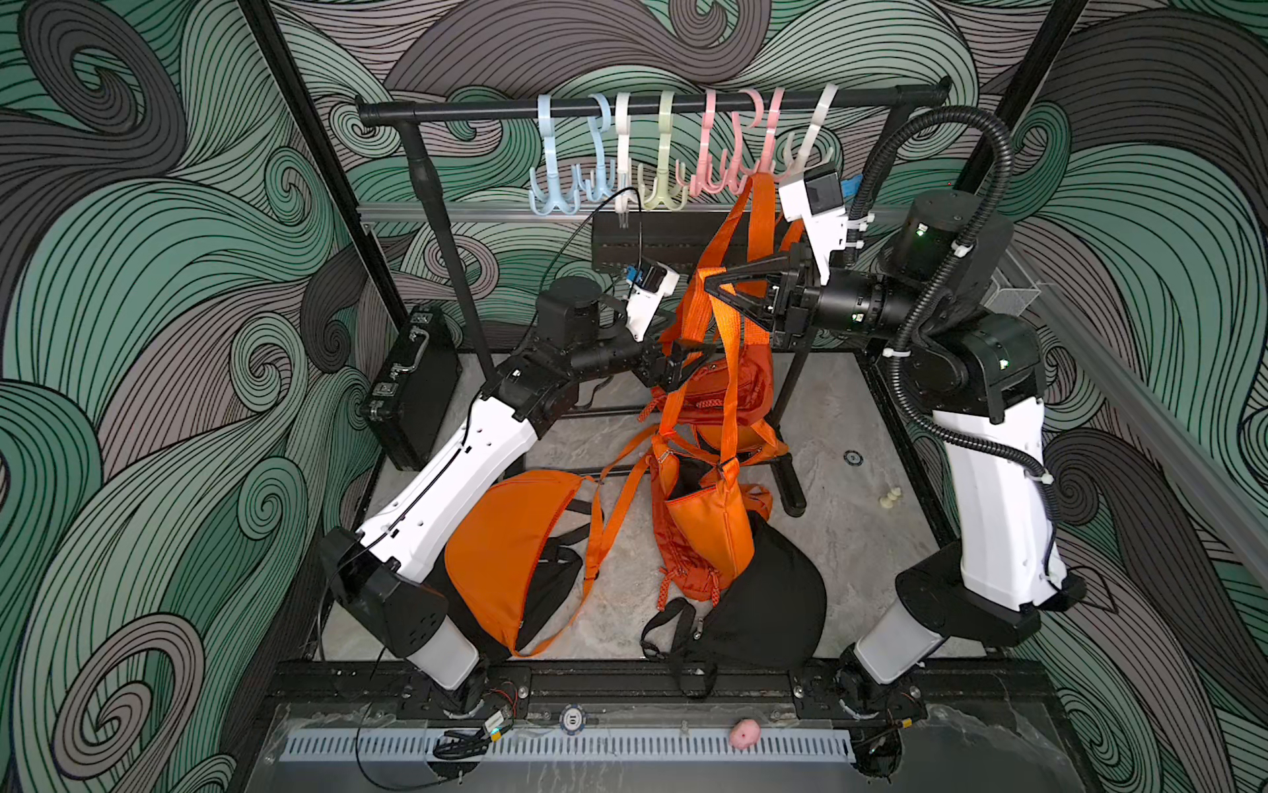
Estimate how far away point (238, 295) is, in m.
0.707
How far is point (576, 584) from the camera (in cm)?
85.9
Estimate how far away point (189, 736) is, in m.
0.625
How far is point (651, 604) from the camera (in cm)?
83.9
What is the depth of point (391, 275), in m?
1.102
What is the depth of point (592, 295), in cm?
51.0
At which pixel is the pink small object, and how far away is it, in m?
(744, 735), 0.695 m
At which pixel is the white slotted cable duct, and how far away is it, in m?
(795, 745), 0.713 m
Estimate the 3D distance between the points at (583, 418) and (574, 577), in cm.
36.0
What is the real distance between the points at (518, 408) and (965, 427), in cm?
39.3
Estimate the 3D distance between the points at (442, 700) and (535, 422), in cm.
47.9
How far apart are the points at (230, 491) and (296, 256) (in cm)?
41.0
